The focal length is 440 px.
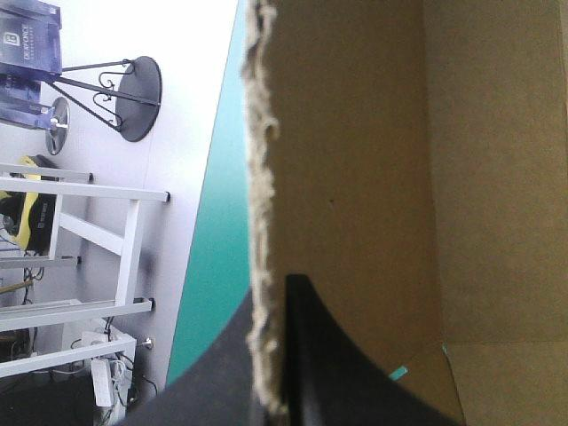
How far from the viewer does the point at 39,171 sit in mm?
3020

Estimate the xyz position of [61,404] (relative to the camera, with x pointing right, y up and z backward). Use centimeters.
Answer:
(-100.5, -98.1, -203.7)

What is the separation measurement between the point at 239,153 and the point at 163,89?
1.901 meters

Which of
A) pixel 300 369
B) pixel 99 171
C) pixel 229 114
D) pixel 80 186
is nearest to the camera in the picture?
pixel 300 369

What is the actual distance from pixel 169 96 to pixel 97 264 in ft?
3.903

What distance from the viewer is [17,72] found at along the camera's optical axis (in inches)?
85.32

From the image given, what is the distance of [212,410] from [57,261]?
330.4 centimetres

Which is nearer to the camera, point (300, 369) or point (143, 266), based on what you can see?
point (300, 369)

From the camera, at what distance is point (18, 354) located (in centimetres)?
303.7

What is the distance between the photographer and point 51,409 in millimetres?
2001

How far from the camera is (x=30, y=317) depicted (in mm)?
1844

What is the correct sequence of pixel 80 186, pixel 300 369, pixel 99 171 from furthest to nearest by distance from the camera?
pixel 99 171 > pixel 80 186 > pixel 300 369

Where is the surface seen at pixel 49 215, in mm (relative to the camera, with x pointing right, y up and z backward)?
(-1673, -175, -3206)

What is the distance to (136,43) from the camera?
2.667 m

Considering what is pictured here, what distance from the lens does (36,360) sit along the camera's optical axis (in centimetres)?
182.7

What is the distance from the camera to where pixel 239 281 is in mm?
637

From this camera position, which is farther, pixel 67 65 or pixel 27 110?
pixel 67 65

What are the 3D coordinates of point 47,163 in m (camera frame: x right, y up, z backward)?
(-1.839, 0.217, -3.498)

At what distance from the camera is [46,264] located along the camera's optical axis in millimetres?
2970

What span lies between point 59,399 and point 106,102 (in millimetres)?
1709

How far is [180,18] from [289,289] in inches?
97.53

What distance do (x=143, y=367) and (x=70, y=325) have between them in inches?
25.16

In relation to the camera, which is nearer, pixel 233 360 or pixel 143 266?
pixel 233 360
